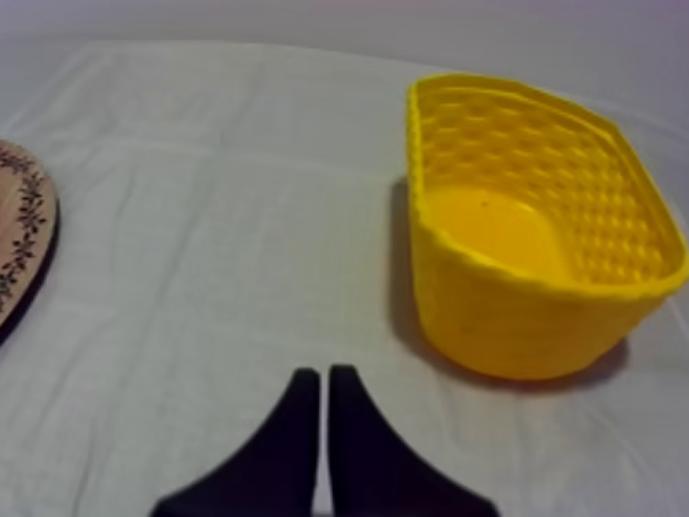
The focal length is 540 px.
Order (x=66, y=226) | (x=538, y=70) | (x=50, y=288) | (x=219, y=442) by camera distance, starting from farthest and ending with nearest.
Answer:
(x=538, y=70) → (x=66, y=226) → (x=50, y=288) → (x=219, y=442)

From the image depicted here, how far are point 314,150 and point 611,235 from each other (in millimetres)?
259

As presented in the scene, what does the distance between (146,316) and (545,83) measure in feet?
1.786

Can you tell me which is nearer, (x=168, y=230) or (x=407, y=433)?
(x=407, y=433)

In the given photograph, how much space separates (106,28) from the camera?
1.915 feet

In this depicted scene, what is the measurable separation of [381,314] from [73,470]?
0.693 feet

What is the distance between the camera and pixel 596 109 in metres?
0.613

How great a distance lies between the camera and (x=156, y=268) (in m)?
0.343

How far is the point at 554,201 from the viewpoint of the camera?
42.9 cm

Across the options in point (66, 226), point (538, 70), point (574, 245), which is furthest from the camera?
point (538, 70)

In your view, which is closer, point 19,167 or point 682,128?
point 19,167

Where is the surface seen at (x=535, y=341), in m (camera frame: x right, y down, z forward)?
(0.104, 0.045, 0.277)

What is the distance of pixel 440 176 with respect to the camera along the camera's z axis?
0.436m

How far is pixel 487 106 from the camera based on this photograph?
40.2 cm

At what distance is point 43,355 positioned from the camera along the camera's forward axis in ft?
0.920

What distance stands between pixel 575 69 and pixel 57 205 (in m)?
0.594

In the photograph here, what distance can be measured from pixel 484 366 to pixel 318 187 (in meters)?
0.201

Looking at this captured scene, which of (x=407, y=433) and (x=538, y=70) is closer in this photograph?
(x=407, y=433)

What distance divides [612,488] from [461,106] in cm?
29.7

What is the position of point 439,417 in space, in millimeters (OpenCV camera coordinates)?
(55, 92, 297)

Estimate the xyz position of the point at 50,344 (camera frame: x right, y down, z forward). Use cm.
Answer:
(-17.9, 5.2, 28.7)

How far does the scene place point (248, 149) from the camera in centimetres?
45.3

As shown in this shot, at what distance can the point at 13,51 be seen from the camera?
0.548 meters
